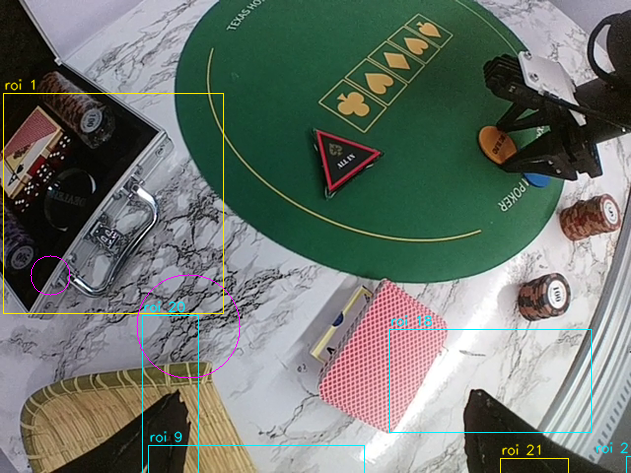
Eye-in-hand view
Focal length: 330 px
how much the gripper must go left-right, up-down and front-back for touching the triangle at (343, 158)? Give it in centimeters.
right: 1.7 cm; up: 3.7 cm; forward: 22.6 cm

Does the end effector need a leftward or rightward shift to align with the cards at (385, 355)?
right

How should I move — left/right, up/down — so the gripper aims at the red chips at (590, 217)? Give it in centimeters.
right: 27.5 cm; up: 0.1 cm

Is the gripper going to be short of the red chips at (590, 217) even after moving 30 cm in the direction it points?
no

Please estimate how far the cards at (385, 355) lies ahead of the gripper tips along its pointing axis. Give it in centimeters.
10.9 cm

